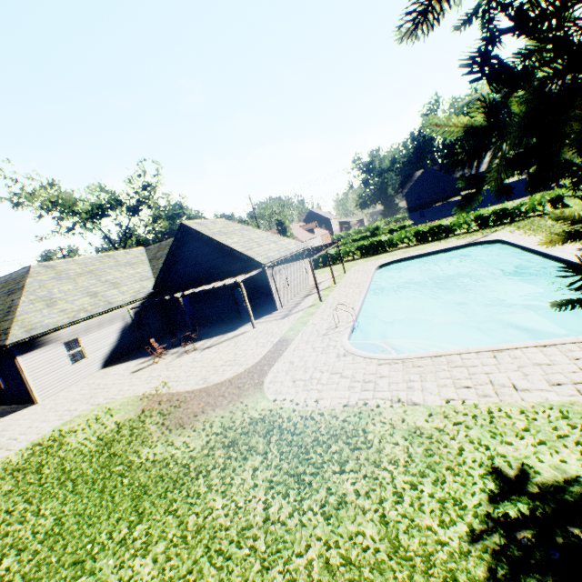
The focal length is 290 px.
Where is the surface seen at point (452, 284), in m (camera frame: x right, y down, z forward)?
(13.95, -0.59, 25.14)

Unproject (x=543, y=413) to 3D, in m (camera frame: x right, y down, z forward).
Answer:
(4.90, 2.38, 5.65)

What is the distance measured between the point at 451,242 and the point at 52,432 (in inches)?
1266

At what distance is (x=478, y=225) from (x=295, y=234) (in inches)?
1457

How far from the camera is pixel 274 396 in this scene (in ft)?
30.0

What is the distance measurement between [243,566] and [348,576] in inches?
63.5

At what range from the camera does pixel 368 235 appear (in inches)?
2009

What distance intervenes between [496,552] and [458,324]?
45.5 ft

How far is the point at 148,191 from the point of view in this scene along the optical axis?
41.4 meters

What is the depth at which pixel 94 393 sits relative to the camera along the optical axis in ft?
47.2

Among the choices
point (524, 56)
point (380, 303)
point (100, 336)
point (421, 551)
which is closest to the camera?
point (524, 56)

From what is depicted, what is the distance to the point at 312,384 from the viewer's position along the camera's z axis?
9.23 m

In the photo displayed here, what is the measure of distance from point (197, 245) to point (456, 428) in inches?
768

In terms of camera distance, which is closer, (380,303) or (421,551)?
(421,551)

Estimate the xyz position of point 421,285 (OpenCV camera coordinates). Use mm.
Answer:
(12234, -469, 27281)

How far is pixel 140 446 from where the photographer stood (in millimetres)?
8516

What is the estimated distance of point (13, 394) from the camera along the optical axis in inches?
631

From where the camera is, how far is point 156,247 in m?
28.4

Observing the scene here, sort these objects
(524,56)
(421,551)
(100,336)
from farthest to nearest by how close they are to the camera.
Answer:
(100,336) → (421,551) → (524,56)

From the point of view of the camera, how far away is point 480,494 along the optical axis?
451 centimetres

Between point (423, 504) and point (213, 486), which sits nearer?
point (423, 504)

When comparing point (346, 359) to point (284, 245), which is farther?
point (284, 245)

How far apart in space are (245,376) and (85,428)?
6088 mm
